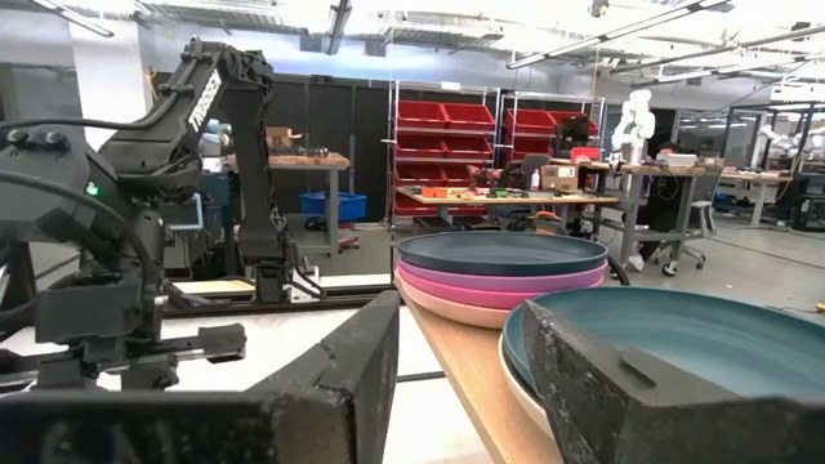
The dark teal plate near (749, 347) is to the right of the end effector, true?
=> yes
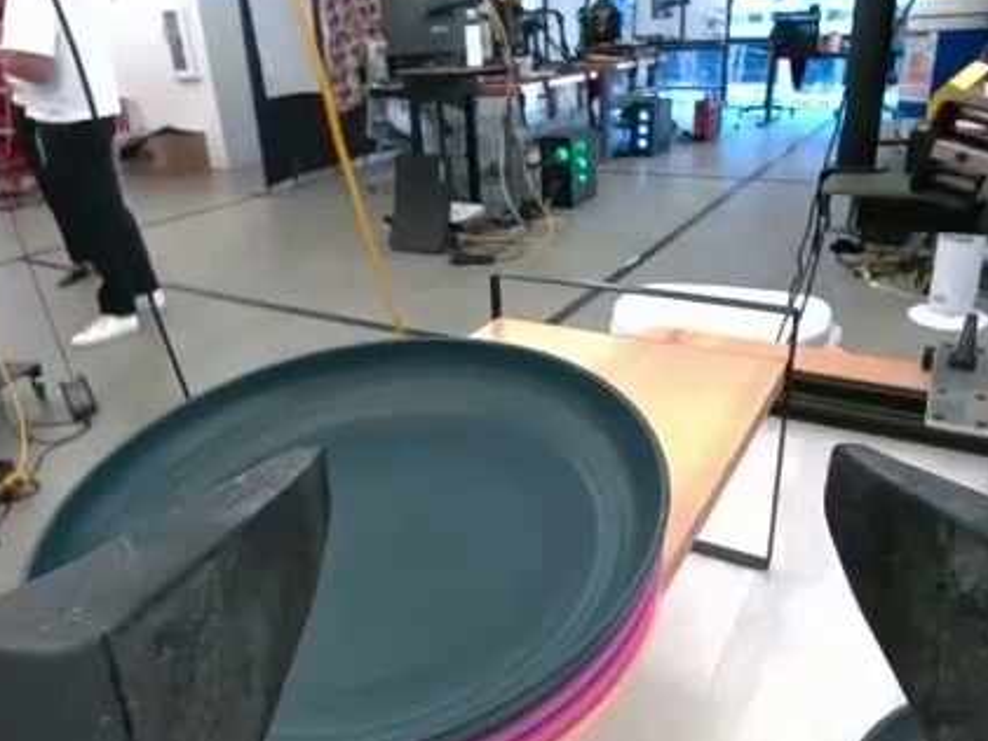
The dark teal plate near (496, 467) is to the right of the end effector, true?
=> no
